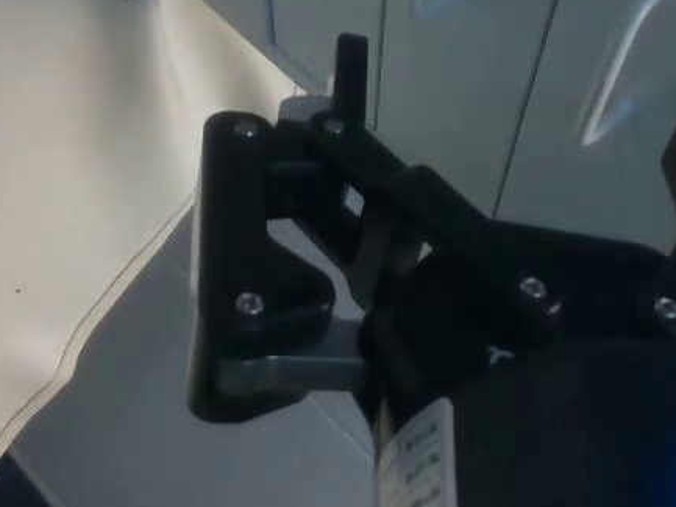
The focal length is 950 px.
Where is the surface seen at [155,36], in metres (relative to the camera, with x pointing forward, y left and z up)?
(0.553, 0.105, 0.125)

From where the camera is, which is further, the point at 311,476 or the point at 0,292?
the point at 311,476

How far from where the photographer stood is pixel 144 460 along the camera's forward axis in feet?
4.773

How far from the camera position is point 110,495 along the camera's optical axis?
1.473m

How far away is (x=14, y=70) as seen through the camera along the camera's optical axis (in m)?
0.516

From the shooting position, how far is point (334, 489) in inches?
52.12

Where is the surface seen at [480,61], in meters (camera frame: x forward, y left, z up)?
(0.367, -0.056, 0.075)

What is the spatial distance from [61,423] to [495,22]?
4.341 ft

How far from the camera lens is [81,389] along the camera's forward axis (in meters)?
1.517

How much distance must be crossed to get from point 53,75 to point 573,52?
322 mm

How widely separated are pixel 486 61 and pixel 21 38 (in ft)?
0.868

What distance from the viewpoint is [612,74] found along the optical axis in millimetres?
309

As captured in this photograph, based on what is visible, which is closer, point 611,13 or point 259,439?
point 611,13

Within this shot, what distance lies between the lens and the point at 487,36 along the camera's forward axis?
353 millimetres

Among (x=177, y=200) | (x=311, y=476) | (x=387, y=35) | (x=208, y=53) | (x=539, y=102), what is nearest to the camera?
(x=539, y=102)

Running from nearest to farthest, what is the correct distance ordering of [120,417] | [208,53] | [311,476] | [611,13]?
[611,13] → [208,53] → [311,476] → [120,417]

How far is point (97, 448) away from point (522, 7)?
4.259ft

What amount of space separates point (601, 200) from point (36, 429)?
1.347 m

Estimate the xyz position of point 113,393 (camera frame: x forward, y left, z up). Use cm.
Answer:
(149.1, 34.3, -21.4)

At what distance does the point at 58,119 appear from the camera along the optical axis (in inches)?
22.14

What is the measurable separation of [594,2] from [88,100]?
350 mm

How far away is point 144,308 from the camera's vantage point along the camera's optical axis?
4.871ft

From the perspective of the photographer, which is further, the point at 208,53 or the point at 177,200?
the point at 177,200
